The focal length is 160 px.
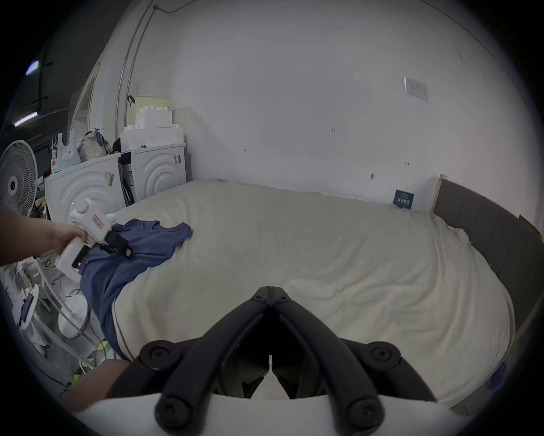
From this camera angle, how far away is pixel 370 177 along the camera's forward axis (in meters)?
1.01

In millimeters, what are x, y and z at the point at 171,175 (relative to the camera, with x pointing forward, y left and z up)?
(1160, 853, 357)

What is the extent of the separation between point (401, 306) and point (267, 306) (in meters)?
0.40

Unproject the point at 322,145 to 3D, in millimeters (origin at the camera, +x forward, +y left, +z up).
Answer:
(1036, -355, 514)

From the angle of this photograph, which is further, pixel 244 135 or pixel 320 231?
pixel 244 135

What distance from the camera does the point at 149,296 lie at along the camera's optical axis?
0.27 metres

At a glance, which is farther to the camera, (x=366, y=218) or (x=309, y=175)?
(x=309, y=175)

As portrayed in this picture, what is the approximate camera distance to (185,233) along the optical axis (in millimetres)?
483

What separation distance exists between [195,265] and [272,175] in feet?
3.23

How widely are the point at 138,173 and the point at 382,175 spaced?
1741mm

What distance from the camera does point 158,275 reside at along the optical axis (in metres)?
0.33

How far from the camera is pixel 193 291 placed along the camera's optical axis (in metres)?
0.30

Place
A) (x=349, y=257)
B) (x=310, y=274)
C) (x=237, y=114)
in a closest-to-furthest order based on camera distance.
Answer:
(x=310, y=274)
(x=349, y=257)
(x=237, y=114)

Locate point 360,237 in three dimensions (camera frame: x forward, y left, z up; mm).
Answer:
(533, -324, -71)

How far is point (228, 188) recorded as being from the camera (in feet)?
3.33

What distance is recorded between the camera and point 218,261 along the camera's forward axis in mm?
403

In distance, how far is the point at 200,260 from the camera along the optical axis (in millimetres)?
398

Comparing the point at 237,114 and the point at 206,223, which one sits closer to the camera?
the point at 206,223

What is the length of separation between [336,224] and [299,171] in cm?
65.9

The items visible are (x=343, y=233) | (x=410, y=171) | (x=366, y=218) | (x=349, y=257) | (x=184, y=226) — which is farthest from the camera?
(x=410, y=171)

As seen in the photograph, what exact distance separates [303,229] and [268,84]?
3.710 feet

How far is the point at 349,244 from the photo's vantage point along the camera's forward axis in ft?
1.62

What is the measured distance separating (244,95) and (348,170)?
1000 millimetres
